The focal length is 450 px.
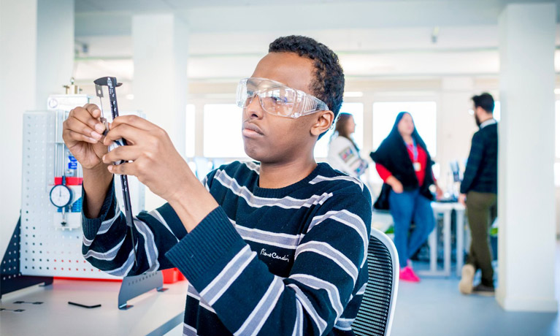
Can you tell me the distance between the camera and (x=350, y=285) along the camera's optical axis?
784 mm

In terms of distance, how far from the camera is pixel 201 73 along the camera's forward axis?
821 centimetres

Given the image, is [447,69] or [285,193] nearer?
[285,193]

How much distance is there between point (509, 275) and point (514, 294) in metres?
0.15

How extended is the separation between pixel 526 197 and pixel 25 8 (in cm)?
389

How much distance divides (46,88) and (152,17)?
64.9 inches

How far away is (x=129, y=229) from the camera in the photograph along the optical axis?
979 mm

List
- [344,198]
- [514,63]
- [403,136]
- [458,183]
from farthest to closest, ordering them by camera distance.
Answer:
[458,183] → [403,136] → [514,63] → [344,198]

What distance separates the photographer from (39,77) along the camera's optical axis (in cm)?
292

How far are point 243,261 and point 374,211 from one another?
4.28 m

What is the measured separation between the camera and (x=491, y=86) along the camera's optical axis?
26.9 feet

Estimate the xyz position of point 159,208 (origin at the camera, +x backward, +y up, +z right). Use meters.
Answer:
(-1.12, -0.10, -0.30)

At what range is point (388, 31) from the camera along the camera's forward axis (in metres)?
5.48

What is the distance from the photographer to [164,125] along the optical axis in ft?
14.0

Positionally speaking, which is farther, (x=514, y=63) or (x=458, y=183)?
(x=458, y=183)

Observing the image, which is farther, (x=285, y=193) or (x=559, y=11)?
(x=559, y=11)

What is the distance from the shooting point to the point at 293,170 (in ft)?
3.49

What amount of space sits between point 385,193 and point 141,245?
3.82m

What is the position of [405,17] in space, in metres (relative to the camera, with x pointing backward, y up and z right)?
(-4.30, 1.43, 1.19)

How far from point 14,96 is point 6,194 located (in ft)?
2.07

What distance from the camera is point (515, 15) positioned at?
3.70 meters

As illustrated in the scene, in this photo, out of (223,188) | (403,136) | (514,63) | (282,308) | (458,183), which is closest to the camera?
(282,308)

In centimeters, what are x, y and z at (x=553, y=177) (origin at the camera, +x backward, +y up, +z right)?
(-364, -8, 219)
